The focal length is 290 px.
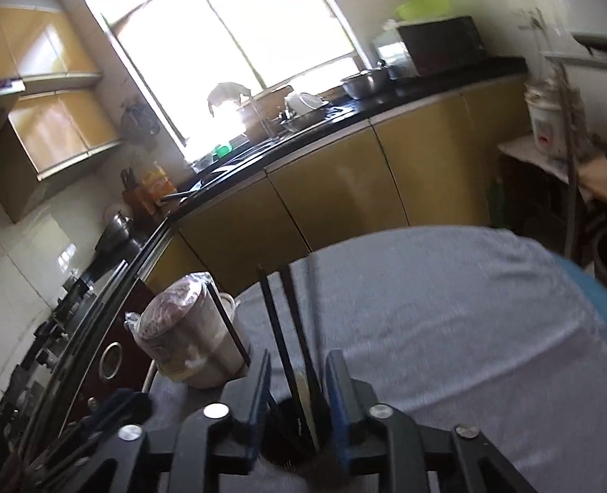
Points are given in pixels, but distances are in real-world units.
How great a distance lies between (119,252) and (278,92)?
1.157 meters

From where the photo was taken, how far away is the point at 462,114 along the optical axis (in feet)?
3.051

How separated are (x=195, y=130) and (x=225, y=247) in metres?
0.826

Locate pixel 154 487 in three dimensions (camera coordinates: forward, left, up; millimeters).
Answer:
(53, 44, -68)

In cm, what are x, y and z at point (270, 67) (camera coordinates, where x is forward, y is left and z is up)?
(136.2, 17.1, 99.7)

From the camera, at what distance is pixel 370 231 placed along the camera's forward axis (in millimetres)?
1158

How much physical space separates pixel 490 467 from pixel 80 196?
1813 mm

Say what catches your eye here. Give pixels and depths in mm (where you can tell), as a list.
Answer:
- stove [65, 307]: 651 mm
- holder [294, 437]

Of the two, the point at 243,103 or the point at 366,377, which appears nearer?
the point at 366,377

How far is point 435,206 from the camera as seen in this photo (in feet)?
3.673

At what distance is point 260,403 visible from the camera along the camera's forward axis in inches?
3.30

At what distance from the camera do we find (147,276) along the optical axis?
80.4 cm

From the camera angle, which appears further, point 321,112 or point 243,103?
point 243,103

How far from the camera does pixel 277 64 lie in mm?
1358

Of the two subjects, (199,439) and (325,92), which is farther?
(325,92)

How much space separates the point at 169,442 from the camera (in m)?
0.063

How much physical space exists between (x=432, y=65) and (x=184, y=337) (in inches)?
52.55

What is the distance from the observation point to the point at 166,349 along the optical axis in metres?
0.373
